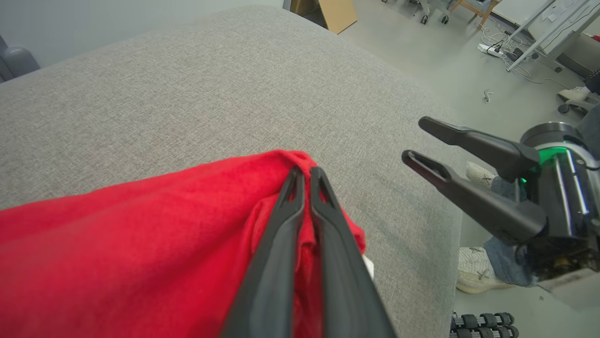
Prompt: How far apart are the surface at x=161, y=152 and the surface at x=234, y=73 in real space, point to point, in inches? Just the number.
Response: 4.8

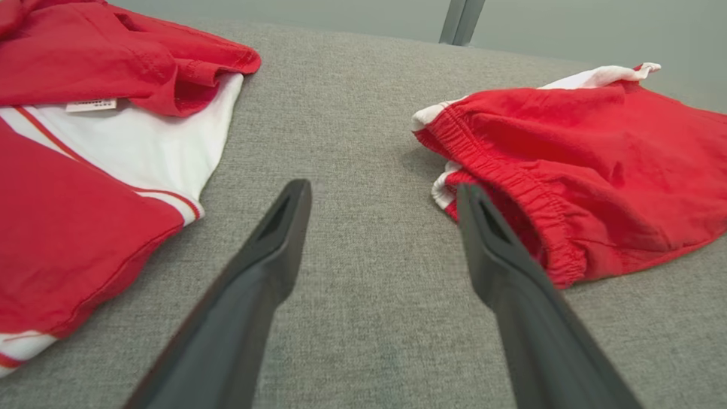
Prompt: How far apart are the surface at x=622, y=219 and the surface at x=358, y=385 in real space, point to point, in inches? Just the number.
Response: 5.4

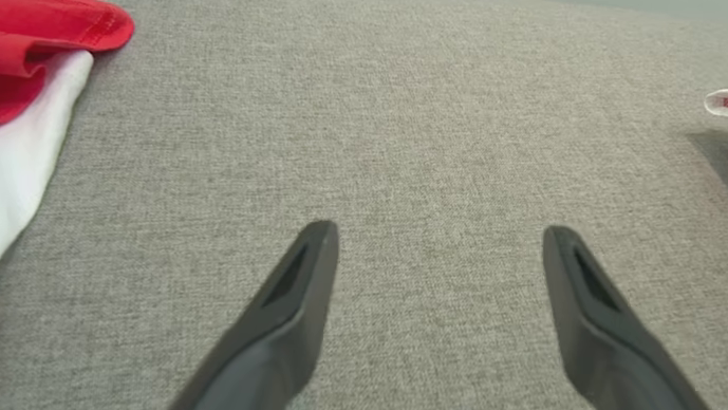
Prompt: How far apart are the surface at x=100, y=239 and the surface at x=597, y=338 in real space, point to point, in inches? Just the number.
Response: 5.3

